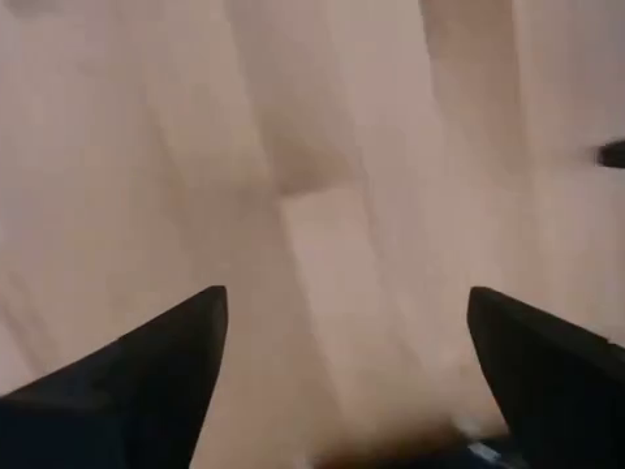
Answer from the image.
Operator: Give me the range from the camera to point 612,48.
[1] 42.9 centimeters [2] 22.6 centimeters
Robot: [2] 22.6 centimeters
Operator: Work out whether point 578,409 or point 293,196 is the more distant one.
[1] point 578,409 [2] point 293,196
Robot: [2] point 293,196
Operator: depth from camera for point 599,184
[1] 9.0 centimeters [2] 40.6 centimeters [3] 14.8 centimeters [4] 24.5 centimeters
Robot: [4] 24.5 centimeters
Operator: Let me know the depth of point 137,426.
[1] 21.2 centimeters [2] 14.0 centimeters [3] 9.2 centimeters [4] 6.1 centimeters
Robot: [4] 6.1 centimeters
